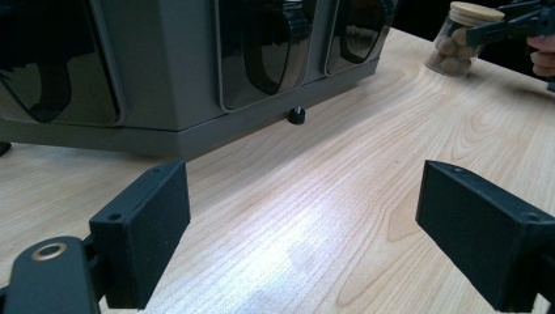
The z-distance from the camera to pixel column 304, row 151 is 22.3cm.
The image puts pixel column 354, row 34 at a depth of 23.5cm.
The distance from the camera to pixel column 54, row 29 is 11.9cm.
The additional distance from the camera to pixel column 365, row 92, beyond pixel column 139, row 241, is 25.0cm.
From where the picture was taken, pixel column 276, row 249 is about 15.4cm away.
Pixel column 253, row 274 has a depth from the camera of 14.2cm.
